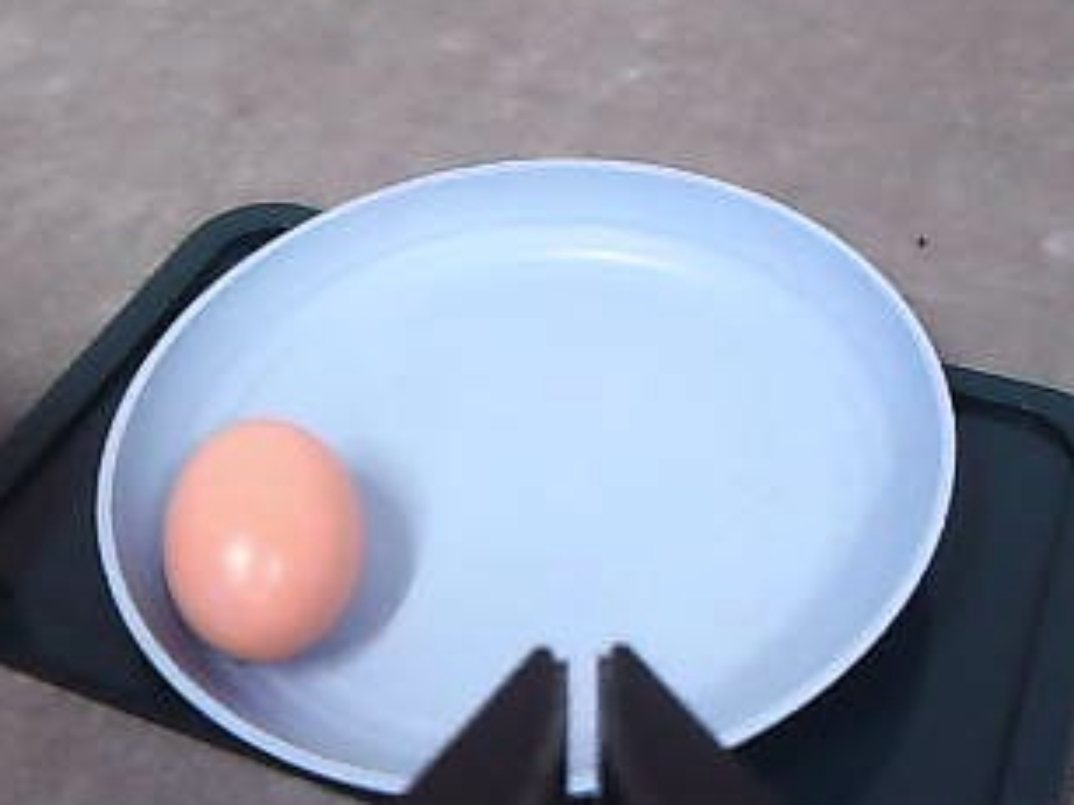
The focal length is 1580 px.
<question>In terms of depth, which comes first from the camera: the plate or the egg?</question>
<answer>The egg, I think.</answer>
<question>What's the minimum gripper opening that fits around the egg? Use centimetres.</question>
<answer>Approximately 4.2 cm.</answer>
